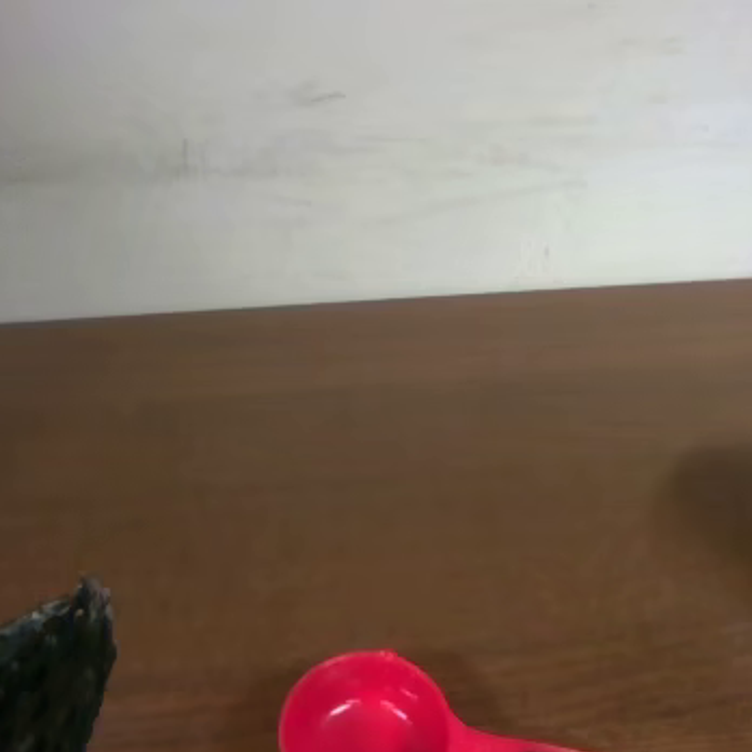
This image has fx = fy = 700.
What 3D move, in the hand's own frame, puts the fingertips on the scoop at pixel (x=370, y=722)? In cm, please. Reply in plain English.
Move 2.9 cm to the left, 15.0 cm down and 10.5 cm forward.
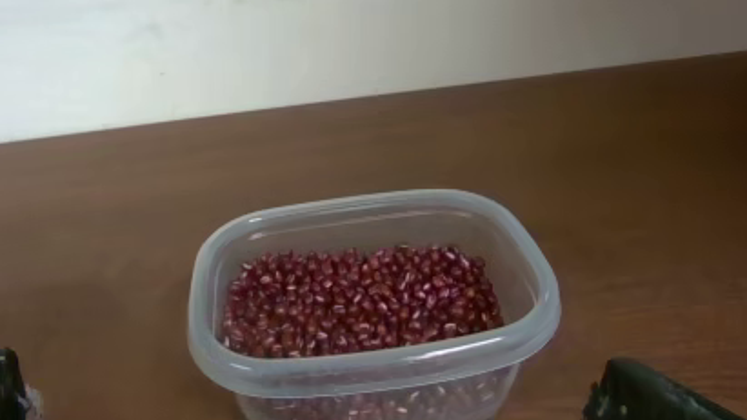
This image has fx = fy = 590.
What 3D move, in the hand's own frame, puts the fingertips on the bowl at pixel (x=309, y=397)? In cm, please. Reply in plain English.
Move 0.2 cm to the left, 10.1 cm down and 9.5 cm forward.
